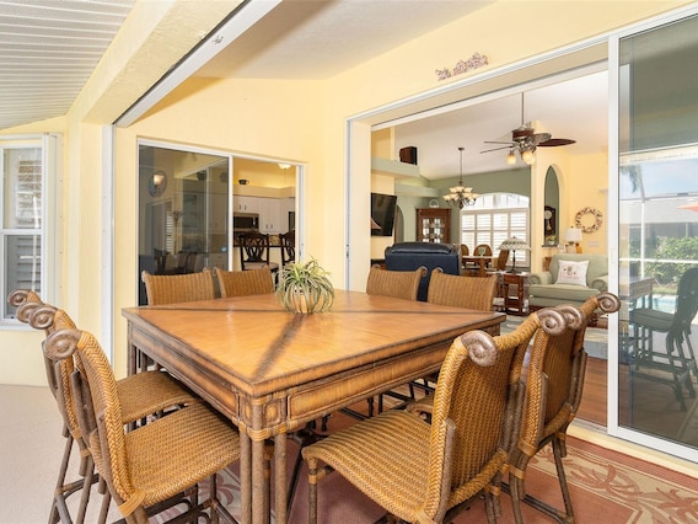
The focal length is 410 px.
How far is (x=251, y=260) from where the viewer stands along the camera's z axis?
633cm

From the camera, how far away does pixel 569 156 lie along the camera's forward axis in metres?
8.91

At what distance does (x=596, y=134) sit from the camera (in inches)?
287

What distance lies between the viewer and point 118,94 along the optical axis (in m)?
2.48

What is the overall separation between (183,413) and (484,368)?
1.14 m

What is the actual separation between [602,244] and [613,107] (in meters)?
7.23

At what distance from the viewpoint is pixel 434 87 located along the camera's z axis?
3306 millimetres

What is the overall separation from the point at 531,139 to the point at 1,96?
5.87 meters

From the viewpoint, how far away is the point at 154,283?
2.49 metres

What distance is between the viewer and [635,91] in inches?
91.2

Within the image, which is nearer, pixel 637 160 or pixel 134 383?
pixel 134 383

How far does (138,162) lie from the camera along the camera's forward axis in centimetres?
344

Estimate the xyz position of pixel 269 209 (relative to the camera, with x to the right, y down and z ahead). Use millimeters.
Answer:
(-1390, -916, 7209)

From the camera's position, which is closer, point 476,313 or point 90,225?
point 476,313

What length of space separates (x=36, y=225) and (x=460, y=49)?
3.94m

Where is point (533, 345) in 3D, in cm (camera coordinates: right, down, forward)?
(56, 25, 124)

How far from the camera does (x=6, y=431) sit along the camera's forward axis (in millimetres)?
2645

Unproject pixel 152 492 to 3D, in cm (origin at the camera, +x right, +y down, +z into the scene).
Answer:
(-54, 63, 113)

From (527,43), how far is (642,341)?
200 centimetres

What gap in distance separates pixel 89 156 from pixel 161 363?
2263 mm

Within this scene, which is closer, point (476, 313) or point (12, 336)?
point (476, 313)

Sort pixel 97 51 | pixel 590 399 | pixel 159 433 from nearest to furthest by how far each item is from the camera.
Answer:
pixel 159 433 → pixel 97 51 → pixel 590 399

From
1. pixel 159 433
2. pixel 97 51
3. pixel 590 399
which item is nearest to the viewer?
pixel 159 433
